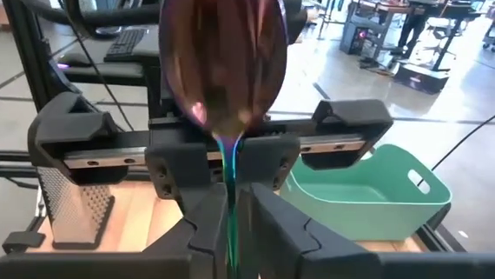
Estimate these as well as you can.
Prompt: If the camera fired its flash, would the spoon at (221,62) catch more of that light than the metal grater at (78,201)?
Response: yes

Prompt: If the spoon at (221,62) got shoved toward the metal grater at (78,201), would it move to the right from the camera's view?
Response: no

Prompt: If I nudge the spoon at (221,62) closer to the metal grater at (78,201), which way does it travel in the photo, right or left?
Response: left

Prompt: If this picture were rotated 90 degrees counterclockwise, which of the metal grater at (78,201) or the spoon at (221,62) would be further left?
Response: the spoon

